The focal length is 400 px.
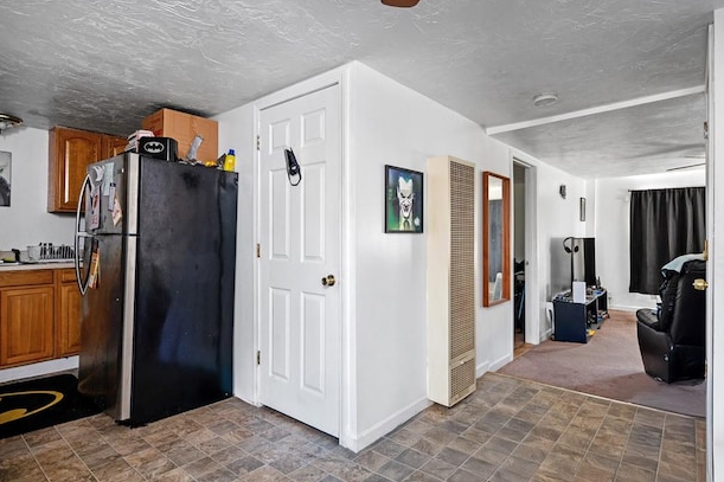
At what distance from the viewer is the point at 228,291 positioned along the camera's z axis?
299cm

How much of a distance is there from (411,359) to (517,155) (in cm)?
265

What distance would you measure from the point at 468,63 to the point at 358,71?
2.04 ft

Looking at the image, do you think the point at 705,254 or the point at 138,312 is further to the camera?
the point at 138,312

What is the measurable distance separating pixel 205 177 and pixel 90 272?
1023 mm

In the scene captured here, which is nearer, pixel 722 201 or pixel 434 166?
pixel 722 201

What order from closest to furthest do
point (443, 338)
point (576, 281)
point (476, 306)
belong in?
1. point (443, 338)
2. point (476, 306)
3. point (576, 281)

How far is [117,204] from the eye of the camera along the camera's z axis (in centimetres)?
250

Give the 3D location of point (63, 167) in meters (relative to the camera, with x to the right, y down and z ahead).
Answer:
(-2.70, -0.66, 3.61)

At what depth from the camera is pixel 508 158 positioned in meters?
4.03

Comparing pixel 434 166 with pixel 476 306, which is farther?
pixel 476 306

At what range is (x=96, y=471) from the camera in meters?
2.05

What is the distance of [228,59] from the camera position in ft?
7.20

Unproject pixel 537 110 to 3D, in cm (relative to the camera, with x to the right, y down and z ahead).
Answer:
(134, -100, 305)

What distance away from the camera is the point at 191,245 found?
2.76 metres

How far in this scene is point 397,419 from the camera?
2533 millimetres

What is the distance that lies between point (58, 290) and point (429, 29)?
3637mm

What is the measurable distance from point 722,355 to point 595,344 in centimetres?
329

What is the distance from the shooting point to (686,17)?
1752 mm

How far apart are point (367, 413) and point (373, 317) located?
549 millimetres

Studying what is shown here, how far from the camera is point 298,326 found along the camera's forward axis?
8.45 ft

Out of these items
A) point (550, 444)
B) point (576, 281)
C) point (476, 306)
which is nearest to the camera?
point (550, 444)

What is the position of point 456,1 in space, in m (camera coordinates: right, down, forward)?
(0.39, -0.98, 1.63)
